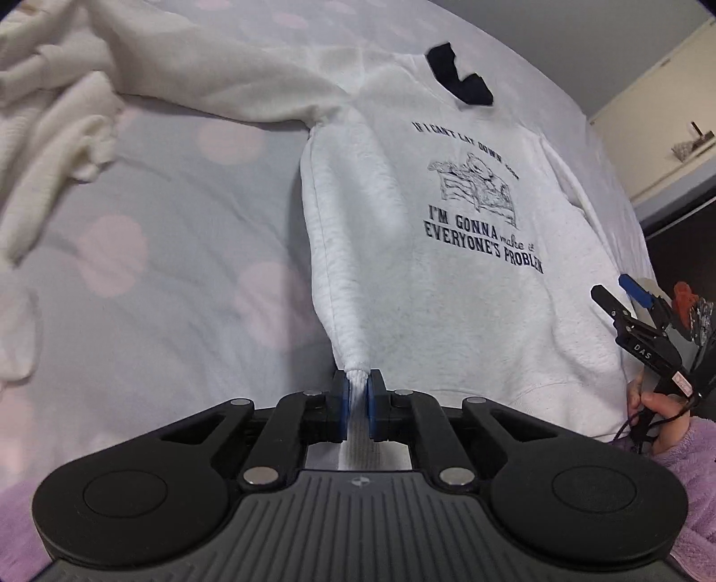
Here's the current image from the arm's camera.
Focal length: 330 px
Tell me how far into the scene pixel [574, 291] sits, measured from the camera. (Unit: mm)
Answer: The depth is 422mm.
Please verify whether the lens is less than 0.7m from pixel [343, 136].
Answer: yes
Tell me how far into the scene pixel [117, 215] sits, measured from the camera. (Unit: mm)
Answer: Somewhere near 223mm.
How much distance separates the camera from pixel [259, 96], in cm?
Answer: Estimated at 29.6cm.
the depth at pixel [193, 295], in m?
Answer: 0.236m.
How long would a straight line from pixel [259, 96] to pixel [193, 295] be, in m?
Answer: Just about 0.221m.
